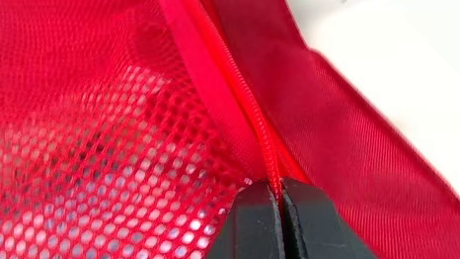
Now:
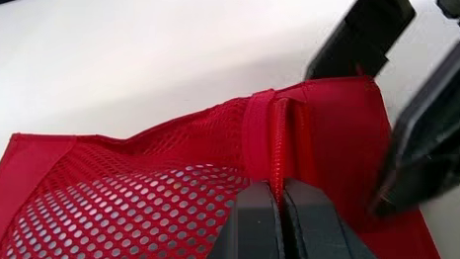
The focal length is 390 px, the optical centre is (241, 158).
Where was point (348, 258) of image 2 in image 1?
on the gripper
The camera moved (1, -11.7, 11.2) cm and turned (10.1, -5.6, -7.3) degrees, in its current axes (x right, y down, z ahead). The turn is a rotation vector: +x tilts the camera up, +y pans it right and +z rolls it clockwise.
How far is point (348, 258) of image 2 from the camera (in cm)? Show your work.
Match in image 1: it moves with the camera, so can't triangulate
Depth: about 6.4 cm
